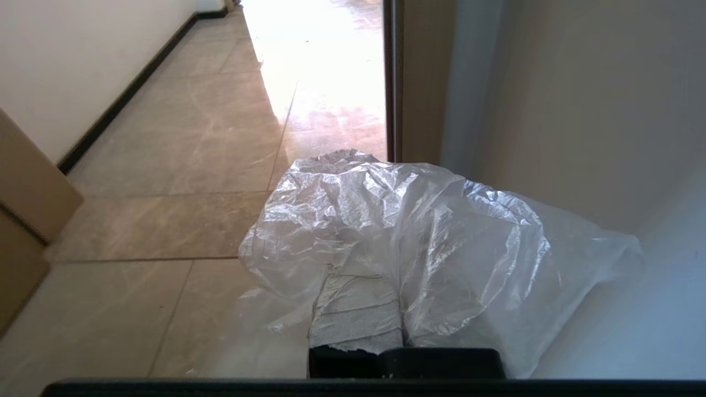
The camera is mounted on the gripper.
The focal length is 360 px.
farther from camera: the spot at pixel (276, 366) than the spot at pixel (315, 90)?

Nope.

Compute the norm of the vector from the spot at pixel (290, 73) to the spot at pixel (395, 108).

The distance from the spot at pixel (290, 73) to the spot at pixel (395, 108) is 118.1 cm.

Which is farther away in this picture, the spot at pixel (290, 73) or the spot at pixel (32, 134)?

Checking the spot at pixel (290, 73) against the spot at pixel (32, 134), the farther from the camera turns out to be the spot at pixel (290, 73).

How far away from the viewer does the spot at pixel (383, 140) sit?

The camera sees the spot at pixel (383, 140) at a depth of 125.1 cm.

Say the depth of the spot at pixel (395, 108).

The spot at pixel (395, 108) appears at a camera distance of 62.2 cm.

